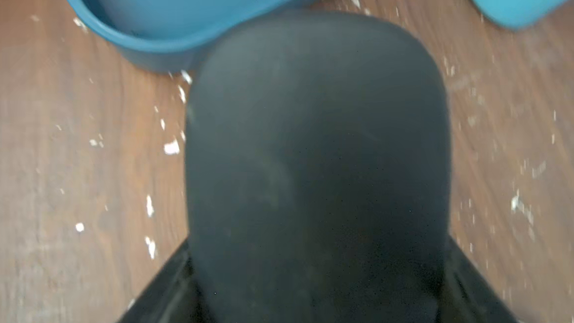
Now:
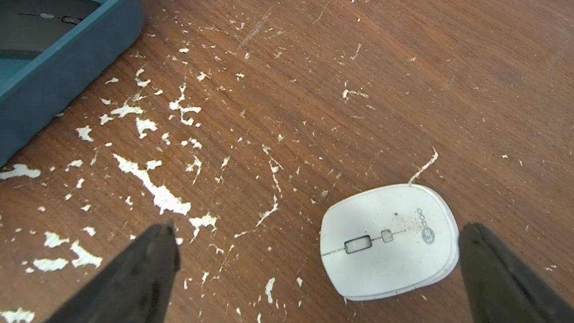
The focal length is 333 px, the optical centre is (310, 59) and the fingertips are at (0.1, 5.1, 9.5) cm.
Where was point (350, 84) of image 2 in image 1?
[521, 196]
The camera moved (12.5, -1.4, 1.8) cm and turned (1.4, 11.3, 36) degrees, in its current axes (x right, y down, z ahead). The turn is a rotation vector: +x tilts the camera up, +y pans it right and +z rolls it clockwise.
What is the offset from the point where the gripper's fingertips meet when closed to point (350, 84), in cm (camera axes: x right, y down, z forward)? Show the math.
Same point in image 1: (521, 196)
Lens distortion: small
Without the rotation = (521, 196) rotated by (-1.4, -11.3, -36) degrees = (479, 73)
Disparity in x = 479 - 350 = 129 px
Pixels from centre = 479 - 310 = 169 px
Depth = (focal length * move right - pixels from centre * move ahead) / disparity = (333 * 12.5 - 169 * 1.8) / 129 = (4162.5 - 304.2) / 129 = 3858.3 / 129 = 29.9 cm
Right of the camera = (x - centre x) * depth / focal length = (350 - 310) * 29.9 / 333 = 3.6 cm
Down from the camera = (y - centre y) * depth / focal length = (84 - 59) * 29.9 / 333 = 2.2 cm
From the fingertips = (right, down, depth) - fingertips = (3.6, 2.2, 29.9) - (0.1, 5.1, 9.5) = (3.5, -2.9, 20.4) cm
Between the fingers? no
